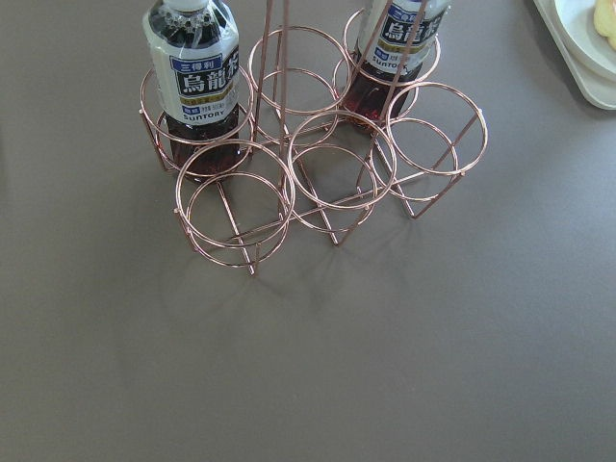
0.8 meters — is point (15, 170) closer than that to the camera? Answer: yes
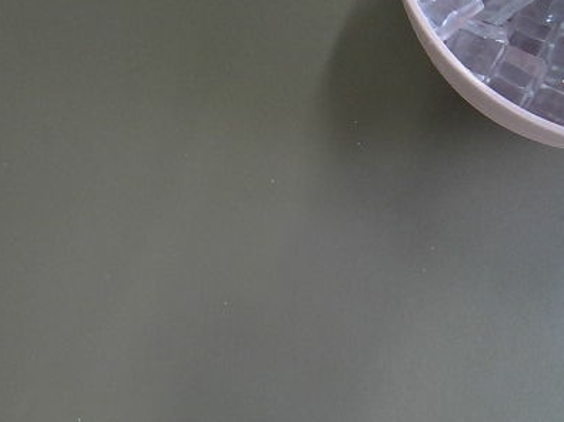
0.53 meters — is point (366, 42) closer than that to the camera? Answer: yes
